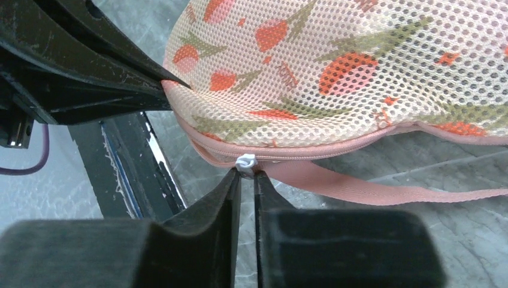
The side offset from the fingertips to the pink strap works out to three centimetres to the right.
